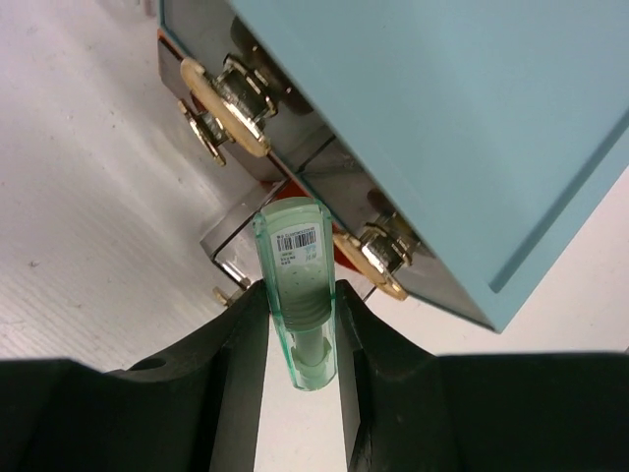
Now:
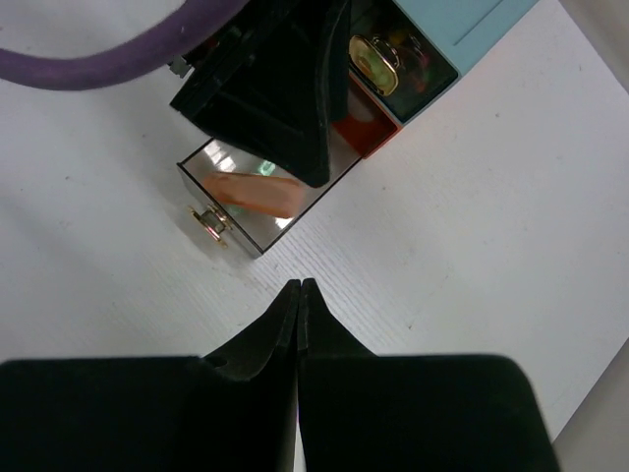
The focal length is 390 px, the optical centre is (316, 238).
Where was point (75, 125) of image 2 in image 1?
out of view
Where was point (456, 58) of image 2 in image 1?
[496, 311]
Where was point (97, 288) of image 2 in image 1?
out of view
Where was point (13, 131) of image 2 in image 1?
out of view
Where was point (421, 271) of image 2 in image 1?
hidden
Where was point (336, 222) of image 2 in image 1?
hidden
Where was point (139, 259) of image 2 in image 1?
hidden
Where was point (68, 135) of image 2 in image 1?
out of view
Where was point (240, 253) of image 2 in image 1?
hidden
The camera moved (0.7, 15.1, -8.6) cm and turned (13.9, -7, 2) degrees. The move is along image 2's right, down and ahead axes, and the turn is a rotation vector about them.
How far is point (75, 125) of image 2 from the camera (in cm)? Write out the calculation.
In image 1: out of view, so can't triangulate
Depth ≈ 29.2 cm
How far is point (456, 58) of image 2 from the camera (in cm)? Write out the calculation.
In image 1: (496, 311)
Lens distortion: small
Without the rotation = (496, 311) rotated by (-13.9, 7, -2) degrees = (581, 417)
Shift in y = 417 − 58 = 359 px
Pixels from centre = 417 − 238 = 179 px
Depth = (focal length × move down − pixels from centre × move ahead) / shift = (390 × 15.1 − 179 × (-8.6)) / 359 = (5889 − (-1539.4)) / 359 = 7428.4 / 359 = 20.7 cm
